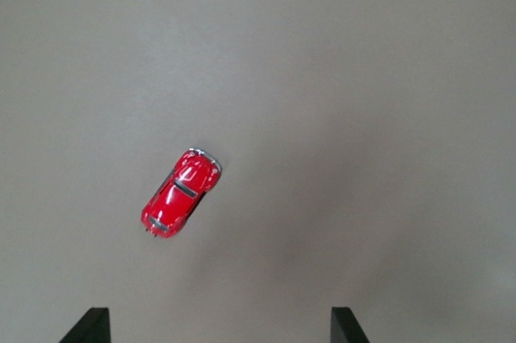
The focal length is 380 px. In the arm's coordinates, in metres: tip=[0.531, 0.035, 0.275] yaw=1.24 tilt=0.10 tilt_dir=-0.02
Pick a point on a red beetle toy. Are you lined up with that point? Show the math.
Red beetle toy: at (179, 194)
Going straight down, the gripper lands at: (228, 185)
Gap right in the picture ≈ -0.052 m
Gap up in the picture ≈ -0.002 m
Picture right, in the arm's axes = (cos(yaw), sin(yaw)) = (cos(1.24), sin(1.24)) = (0.325, 0.946)
Picture up, in the arm's axes = (-sin(yaw), cos(yaw)) = (-0.946, 0.325)
Move = gap right · picture right + gap up · picture up = -0.052 · (0.325, 0.946) + (-0.002) · (-0.946, 0.325) = (-0.015, -0.050) m
Target = tip + move = (0.531, 0.035) + (-0.015, -0.050) = (0.516, -0.015) m
Distance to move = √((-0.015)² + (-0.050)²) = 0.052 m
Lined up (within 0.02 m)? 0.052 ≥ 0.02, so no
